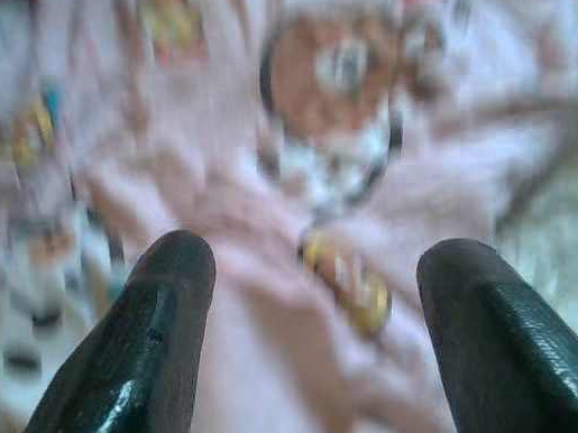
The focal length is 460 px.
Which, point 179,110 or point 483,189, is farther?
point 179,110

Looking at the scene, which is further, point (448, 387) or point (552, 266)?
point (552, 266)

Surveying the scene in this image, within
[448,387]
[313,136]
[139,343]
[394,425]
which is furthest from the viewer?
[313,136]

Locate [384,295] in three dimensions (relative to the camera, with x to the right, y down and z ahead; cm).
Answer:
(6.3, 5.3, 30.0)

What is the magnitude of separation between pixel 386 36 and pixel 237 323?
1.141 feet

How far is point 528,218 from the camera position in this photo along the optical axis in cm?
39.3

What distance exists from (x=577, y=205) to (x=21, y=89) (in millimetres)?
486

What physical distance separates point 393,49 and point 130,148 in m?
0.276

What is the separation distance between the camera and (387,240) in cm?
33.0

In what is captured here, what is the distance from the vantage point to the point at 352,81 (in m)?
0.445

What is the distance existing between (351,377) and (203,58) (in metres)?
0.346

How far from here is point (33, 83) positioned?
0.377m

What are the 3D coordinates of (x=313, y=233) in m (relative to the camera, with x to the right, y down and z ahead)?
(0.017, 0.013, 0.317)

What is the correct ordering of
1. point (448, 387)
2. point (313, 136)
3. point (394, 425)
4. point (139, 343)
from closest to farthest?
point (139, 343), point (448, 387), point (394, 425), point (313, 136)

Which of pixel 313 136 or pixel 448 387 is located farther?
pixel 313 136

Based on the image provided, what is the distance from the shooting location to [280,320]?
0.274 m

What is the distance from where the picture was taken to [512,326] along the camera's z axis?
65mm

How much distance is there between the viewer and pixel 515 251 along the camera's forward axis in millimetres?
376

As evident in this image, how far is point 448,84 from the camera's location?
0.429m

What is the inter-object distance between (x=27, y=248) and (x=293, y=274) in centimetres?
19.9

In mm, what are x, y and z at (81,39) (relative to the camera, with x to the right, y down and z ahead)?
(-203, -172, 441)

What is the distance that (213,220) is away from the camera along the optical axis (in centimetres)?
32.0

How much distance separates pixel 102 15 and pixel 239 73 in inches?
6.53
